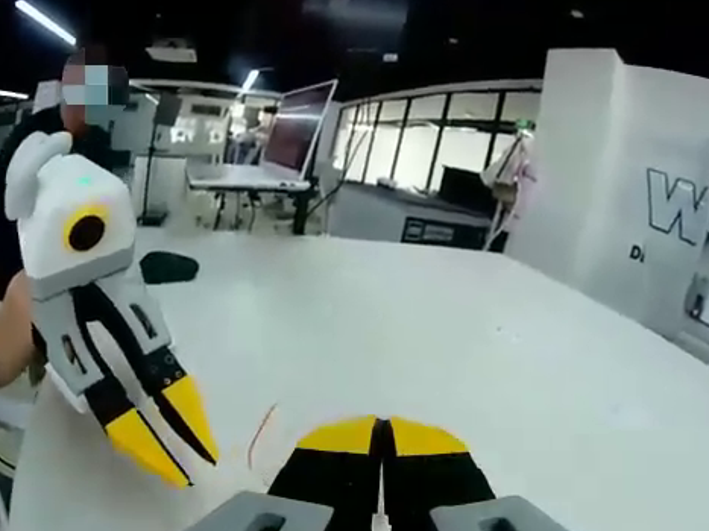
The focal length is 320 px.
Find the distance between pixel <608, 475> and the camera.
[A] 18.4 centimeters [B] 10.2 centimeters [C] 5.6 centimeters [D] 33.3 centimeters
[A]
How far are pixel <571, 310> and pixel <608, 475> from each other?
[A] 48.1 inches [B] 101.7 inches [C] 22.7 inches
[C]
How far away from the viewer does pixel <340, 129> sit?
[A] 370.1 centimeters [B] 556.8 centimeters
[B]
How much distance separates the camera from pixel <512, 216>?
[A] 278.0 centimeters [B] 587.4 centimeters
[A]
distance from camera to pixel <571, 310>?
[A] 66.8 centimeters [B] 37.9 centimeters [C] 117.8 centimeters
[A]
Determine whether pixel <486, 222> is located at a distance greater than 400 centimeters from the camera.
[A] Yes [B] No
[B]
